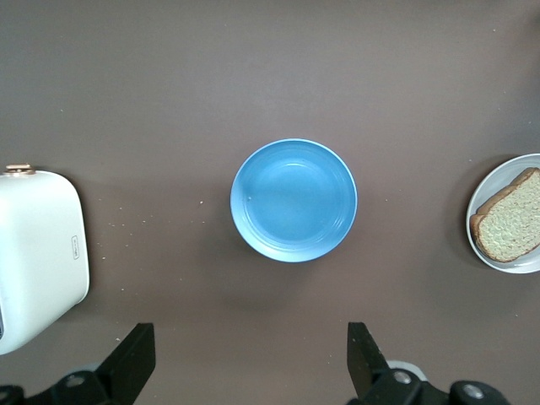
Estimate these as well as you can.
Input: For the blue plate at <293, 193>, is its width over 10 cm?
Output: yes
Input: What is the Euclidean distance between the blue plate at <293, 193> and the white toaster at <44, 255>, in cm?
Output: About 36.7 cm apart.
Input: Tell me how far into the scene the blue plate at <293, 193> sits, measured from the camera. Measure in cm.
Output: Roughly 53.1 cm.
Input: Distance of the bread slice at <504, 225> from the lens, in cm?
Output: Estimated at 52.2 cm.
